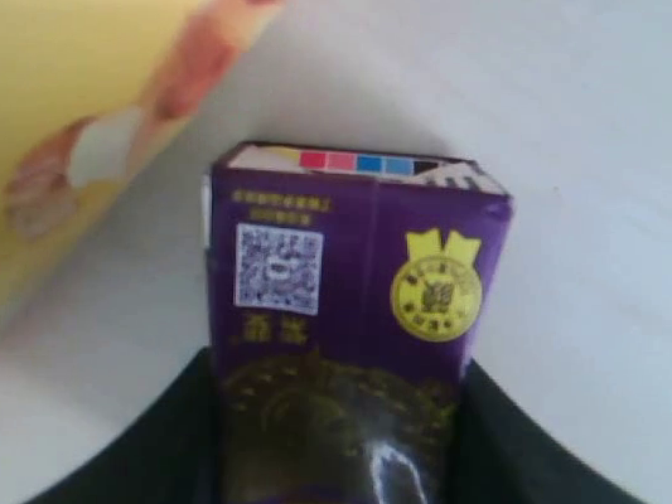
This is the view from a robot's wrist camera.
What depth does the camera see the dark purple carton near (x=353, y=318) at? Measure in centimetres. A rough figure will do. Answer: It's roughly 9 centimetres from the lens.
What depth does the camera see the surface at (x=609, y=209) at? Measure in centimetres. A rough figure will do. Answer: It's roughly 13 centimetres from the lens.
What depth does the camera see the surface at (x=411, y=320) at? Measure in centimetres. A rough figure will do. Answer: It's roughly 9 centimetres from the lens.
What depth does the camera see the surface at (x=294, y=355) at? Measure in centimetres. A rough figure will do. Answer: It's roughly 9 centimetres from the lens.
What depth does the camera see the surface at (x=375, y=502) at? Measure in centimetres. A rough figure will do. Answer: It's roughly 7 centimetres from the lens.
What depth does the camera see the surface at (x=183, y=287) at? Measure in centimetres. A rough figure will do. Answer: It's roughly 13 centimetres from the lens.
